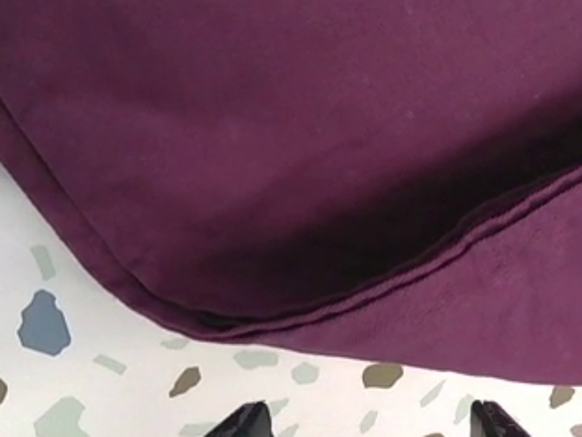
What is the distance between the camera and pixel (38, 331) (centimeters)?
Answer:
20.5cm
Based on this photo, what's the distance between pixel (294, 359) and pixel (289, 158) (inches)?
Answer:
3.0in
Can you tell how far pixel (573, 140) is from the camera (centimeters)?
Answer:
24.3cm
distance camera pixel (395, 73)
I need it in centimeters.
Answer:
20.4cm
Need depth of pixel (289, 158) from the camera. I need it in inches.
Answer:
8.1in
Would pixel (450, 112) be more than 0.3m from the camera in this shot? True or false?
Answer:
false
